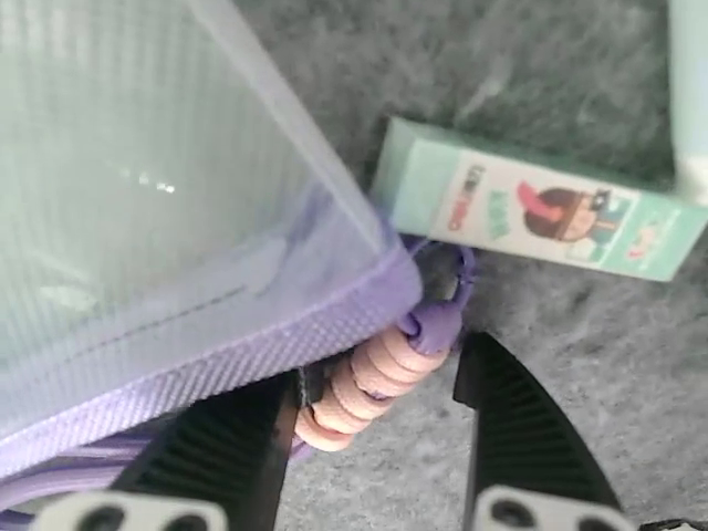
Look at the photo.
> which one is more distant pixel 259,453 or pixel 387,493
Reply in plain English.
That's pixel 387,493.
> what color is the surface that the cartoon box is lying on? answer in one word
gray
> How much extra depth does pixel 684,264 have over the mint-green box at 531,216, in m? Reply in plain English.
The gap is 0.031 m.
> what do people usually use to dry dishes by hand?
a dish towel
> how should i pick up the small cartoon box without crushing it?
grip it gently across its narrow sides and lift slowly.
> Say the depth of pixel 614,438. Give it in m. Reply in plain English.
Its depth is about 0.156 m.
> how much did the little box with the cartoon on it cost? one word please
unknown
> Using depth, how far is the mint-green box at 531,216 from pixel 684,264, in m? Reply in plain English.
It's about 0.057 m.
